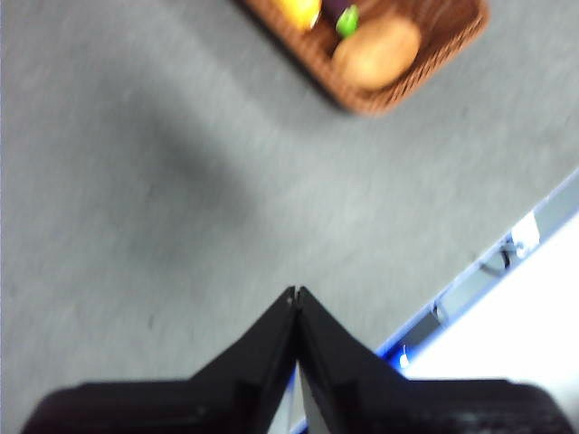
1. Before I do anything, I need to know how wide the potato at pixel column 376, row 54 is.
around 63mm
2. depth of the basket
around 458mm
